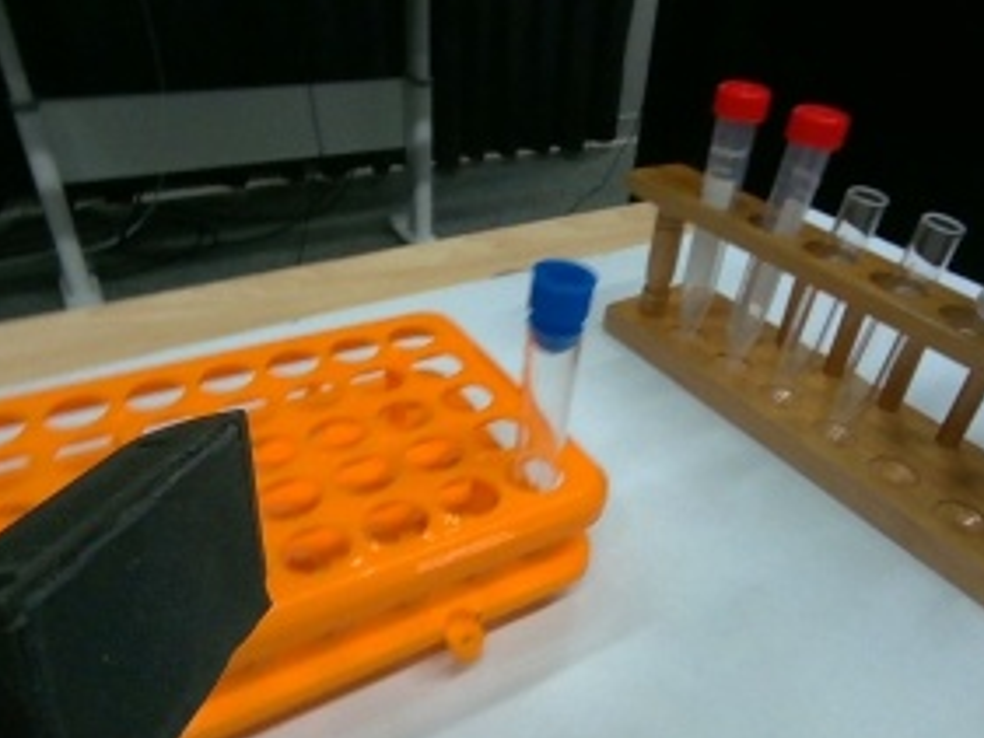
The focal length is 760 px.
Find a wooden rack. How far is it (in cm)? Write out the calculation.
Position in the image: (908, 473)
Endpoints: (837, 496), (935, 283)
Apparent size = √((935 - 837)² + (496 - 283)²) = 234 px
Physical size ≈ 9.0 cm
Distance = focal length × physical size / apparent size = 760 × 9.0 / 234 = 29.2 cm
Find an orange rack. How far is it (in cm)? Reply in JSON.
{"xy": [418, 547], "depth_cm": 20.3}
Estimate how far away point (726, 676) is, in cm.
23.6
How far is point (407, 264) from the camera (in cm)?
48.8
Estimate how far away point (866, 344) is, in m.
0.410
